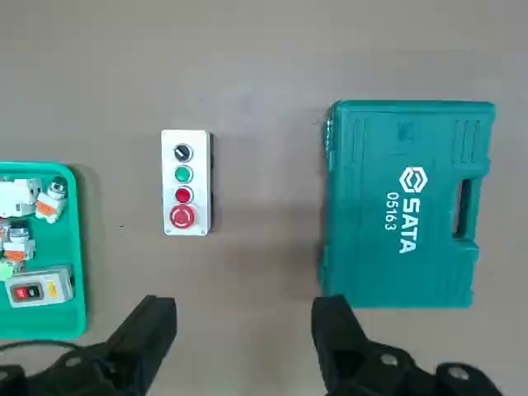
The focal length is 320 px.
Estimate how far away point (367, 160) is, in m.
0.495
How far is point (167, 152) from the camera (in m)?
0.497
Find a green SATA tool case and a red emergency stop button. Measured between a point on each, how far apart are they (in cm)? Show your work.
Green SATA tool case: pixel (407, 162), depth ≈ 49.5 cm
Red emergency stop button: pixel (182, 214), depth ≈ 50.2 cm
Difference in the image plane ≈ 36.1 cm
Depth difference = 50.2 - 49.5 = 0.7 cm
Total distance = √(difference in the image plane² + depth difference²) = √(36.1² + 0.7²) = 36.1 cm
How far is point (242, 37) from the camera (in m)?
0.532
